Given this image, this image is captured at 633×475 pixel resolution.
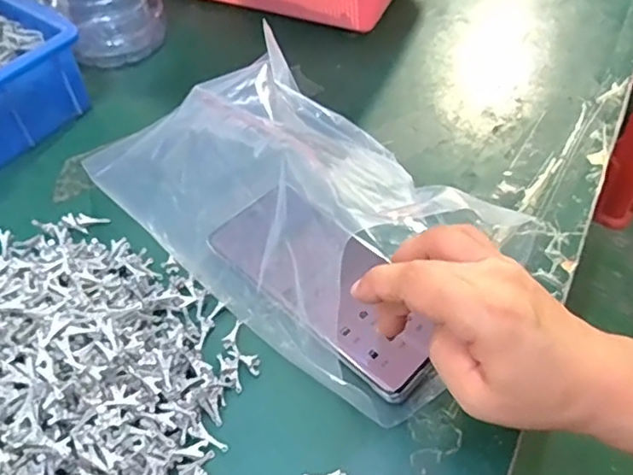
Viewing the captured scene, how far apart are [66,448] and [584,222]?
35.0 centimetres

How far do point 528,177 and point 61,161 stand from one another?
14.13 inches

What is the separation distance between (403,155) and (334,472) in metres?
0.247

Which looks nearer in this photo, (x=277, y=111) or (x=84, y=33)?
(x=277, y=111)

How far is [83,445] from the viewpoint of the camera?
277 millimetres

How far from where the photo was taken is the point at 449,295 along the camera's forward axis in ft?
0.824

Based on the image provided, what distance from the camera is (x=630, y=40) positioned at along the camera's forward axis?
52.5 cm

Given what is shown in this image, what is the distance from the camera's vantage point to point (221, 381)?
32.4cm

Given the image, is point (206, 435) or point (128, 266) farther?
point (128, 266)

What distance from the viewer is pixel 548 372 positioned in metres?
0.245

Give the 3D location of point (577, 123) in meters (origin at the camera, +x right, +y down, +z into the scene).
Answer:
(0.212, -0.093, 0.464)

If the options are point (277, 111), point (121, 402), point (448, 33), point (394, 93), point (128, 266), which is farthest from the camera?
point (448, 33)

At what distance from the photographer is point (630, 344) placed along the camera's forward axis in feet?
0.916

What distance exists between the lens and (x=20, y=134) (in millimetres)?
439

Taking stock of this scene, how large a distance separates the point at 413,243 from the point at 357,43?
0.305 meters

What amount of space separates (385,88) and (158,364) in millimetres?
307

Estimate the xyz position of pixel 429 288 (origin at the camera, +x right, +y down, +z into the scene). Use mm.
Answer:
(50, 23, 254)

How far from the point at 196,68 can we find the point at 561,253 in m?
0.360

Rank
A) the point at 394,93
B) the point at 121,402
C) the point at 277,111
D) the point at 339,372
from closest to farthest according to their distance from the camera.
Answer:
the point at 121,402
the point at 339,372
the point at 277,111
the point at 394,93

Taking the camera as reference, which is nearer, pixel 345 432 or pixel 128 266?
pixel 345 432

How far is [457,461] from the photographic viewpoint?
0.299m

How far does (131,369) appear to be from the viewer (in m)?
0.302

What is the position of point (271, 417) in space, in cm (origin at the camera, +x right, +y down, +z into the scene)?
(-2.5, 10.0, 31.7)
